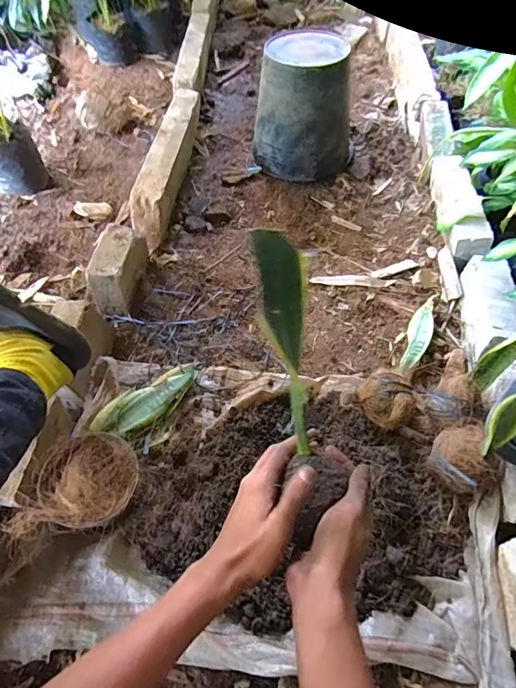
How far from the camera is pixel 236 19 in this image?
1955 mm

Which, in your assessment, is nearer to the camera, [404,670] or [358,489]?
[358,489]

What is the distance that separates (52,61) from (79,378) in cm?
154.3

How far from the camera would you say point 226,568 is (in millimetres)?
366

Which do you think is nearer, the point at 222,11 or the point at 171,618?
the point at 171,618

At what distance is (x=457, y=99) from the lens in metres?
1.60

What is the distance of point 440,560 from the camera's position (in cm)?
70.8

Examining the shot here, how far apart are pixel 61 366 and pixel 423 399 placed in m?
0.68

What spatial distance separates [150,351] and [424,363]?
606mm

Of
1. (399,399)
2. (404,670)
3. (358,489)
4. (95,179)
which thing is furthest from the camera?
(95,179)

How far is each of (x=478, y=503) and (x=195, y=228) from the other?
3.135 feet

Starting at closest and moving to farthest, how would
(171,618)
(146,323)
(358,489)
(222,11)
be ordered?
(171,618) < (358,489) < (146,323) < (222,11)

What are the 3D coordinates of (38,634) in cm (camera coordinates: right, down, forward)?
(-31.5, 41.7, 61.4)

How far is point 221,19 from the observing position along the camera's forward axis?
1.97 m

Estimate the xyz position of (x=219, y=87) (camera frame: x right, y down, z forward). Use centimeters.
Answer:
(-15.3, -102.9, 171.3)

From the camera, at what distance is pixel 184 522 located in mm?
709

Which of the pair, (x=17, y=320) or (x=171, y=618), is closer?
(x=171, y=618)

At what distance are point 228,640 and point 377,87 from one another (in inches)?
73.74

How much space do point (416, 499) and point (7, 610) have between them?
2.141ft

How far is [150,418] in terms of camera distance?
827 mm

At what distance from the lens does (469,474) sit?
0.69m

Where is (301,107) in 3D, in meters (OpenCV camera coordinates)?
(0.120, -0.656, 1.184)

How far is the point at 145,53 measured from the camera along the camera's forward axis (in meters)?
1.82
